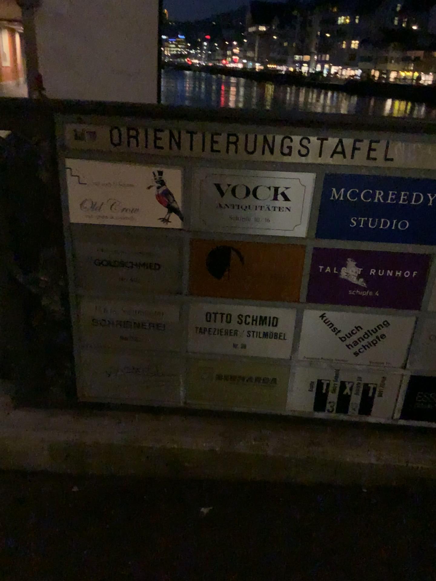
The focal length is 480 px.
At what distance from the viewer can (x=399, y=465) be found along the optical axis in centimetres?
155

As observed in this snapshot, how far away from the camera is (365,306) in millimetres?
1434

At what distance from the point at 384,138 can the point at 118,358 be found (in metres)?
1.03

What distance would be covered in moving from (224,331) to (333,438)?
535mm

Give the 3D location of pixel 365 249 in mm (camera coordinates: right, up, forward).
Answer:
(421, 98, 1362)

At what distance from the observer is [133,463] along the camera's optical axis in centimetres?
162

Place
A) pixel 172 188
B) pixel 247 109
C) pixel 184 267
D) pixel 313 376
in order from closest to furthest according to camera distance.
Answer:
1. pixel 247 109
2. pixel 172 188
3. pixel 184 267
4. pixel 313 376

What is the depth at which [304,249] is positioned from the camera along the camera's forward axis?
4.50 ft

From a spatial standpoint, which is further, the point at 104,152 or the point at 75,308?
the point at 75,308

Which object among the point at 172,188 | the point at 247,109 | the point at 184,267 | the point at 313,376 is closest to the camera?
the point at 247,109

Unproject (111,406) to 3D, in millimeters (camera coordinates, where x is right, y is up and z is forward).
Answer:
(-370, -428, 1683)

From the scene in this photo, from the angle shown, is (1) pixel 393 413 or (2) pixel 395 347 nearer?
(2) pixel 395 347

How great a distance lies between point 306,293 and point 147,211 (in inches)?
20.5

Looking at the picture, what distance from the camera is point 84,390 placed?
162cm

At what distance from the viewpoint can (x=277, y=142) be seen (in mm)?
1258

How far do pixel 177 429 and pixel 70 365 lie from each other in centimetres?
55

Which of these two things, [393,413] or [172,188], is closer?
[172,188]

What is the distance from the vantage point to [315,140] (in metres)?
1.25

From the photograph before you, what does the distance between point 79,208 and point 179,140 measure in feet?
1.12

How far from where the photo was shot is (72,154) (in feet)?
4.28

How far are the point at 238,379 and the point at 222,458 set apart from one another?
28cm

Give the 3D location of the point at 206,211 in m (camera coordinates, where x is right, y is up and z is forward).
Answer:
(-0.03, 0.21, 1.35)

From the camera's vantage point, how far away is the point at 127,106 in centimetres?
127
